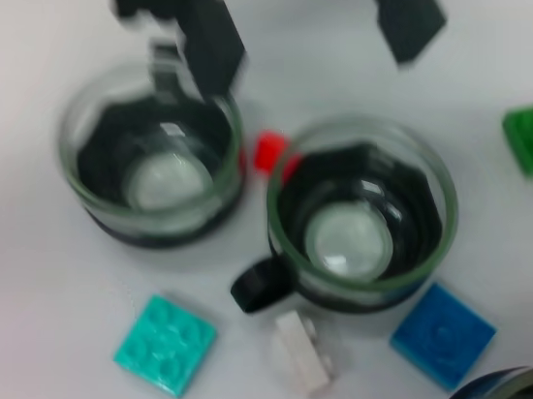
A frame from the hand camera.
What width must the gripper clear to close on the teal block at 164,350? 3.1 cm
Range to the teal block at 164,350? 24.1 cm
